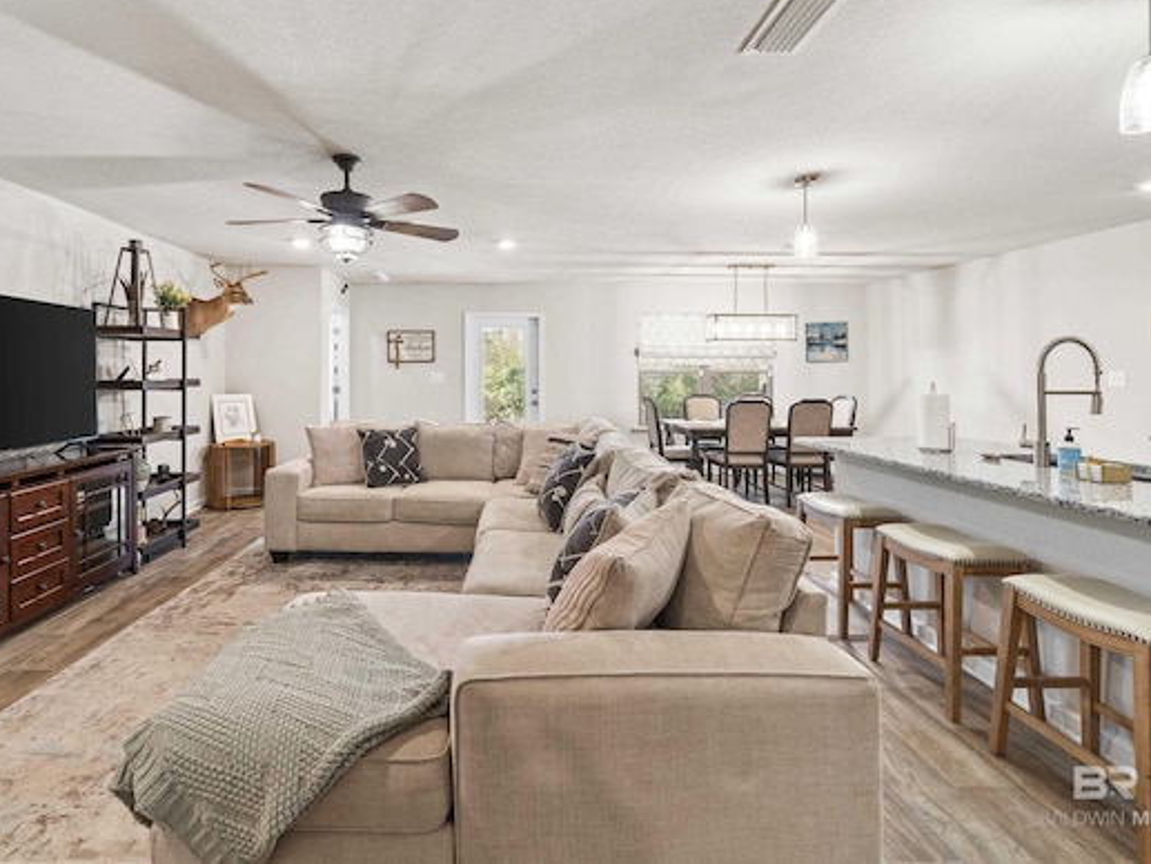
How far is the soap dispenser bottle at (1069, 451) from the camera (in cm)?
254.7
